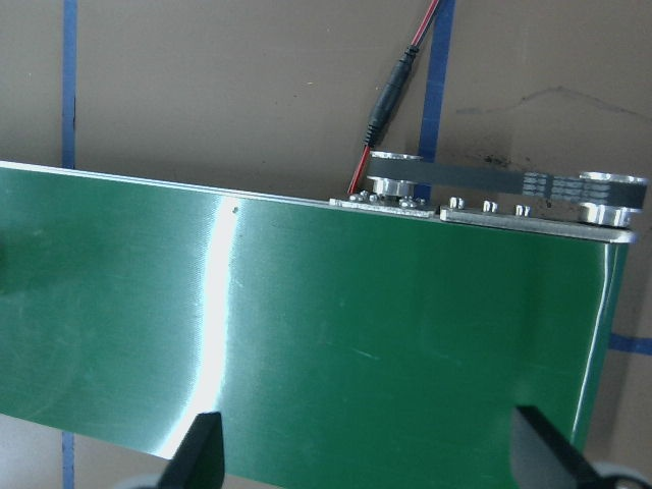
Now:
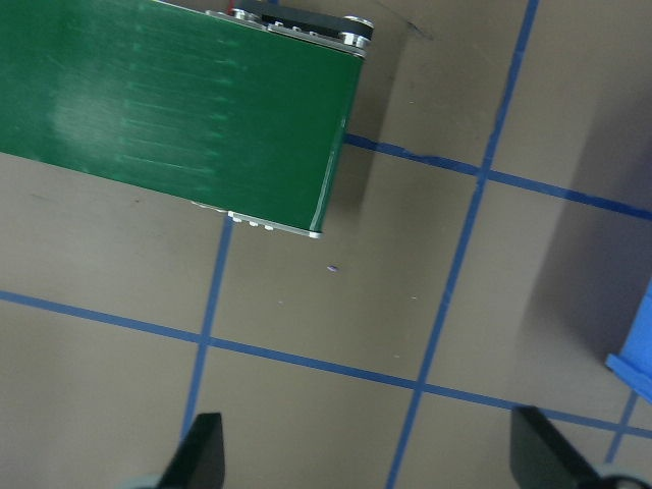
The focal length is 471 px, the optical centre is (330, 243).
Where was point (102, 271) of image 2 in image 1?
out of view
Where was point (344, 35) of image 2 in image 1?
[585, 207]
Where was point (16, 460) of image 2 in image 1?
out of view
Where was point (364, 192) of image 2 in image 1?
[611, 417]
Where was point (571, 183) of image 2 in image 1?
out of view
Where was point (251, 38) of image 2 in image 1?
[405, 234]
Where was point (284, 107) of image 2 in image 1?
[476, 343]
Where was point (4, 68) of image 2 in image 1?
[56, 316]
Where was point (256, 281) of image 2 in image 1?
out of view
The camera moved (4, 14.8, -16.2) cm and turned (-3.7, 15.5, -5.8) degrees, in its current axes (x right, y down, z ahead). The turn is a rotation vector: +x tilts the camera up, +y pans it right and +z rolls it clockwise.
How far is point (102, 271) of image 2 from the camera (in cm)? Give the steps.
Same point in image 1: out of view, so can't triangulate
Estimated depth ≈ 48.5 cm
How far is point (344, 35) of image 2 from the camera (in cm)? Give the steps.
Same point in image 1: (585, 207)
Lens distortion: small
Corrected for the turn = (585, 207) rotated by (3.7, -15.5, 5.8) degrees = (443, 199)
Disparity in y = 199 - 35 = 164 px
Pixels from centre = 199 - 243 = -44 px
Depth = (focal length * move down - pixels from centre * move ahead) / disparity = (471 * 14.8 - (-44) * (-16.2)) / 164 = (6970.8 - 712.8) / 164 = 6258 / 164 = 38.2 cm
